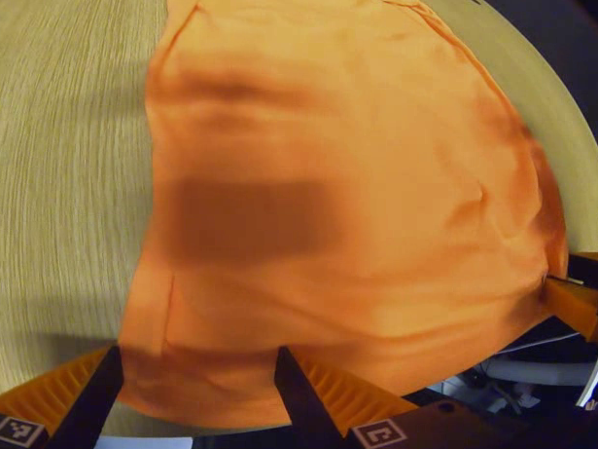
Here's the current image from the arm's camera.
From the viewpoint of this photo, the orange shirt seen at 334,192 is 17.7 cm away.
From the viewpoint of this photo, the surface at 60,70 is 15.0 cm away.
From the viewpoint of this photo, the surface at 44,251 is 12.3 cm away.
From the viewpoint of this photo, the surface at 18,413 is 5.3 cm away.
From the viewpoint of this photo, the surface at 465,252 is 19.3 cm away.
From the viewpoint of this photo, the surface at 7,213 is 11.9 cm away.
